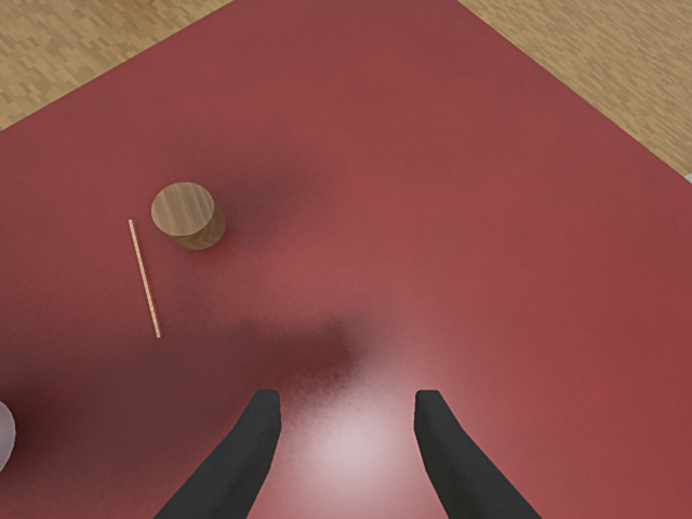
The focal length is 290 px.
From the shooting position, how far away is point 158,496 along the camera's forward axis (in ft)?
0.508

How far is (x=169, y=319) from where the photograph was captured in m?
0.178

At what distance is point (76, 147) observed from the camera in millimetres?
200

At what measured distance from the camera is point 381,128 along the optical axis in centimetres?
23.6

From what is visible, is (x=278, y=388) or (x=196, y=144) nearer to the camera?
(x=278, y=388)

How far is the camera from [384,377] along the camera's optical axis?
18.5 centimetres

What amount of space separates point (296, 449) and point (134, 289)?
13.8 cm

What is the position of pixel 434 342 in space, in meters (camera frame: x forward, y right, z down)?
(0.195, 0.059, 0.055)

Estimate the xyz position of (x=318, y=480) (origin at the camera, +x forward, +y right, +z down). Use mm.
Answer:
(166, -16, 126)

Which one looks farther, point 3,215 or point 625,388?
point 625,388

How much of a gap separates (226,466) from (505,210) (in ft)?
0.786

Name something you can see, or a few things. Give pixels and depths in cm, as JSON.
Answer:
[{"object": "cylinder", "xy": [188, 215], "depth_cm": 17.0}]

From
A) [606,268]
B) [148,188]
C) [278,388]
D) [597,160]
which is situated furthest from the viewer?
[597,160]

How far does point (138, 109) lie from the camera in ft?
0.699

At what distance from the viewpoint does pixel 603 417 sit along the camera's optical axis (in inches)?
7.72

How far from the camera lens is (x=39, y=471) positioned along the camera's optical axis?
0.496 feet

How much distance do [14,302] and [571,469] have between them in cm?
35.4

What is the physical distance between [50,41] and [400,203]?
1.605m
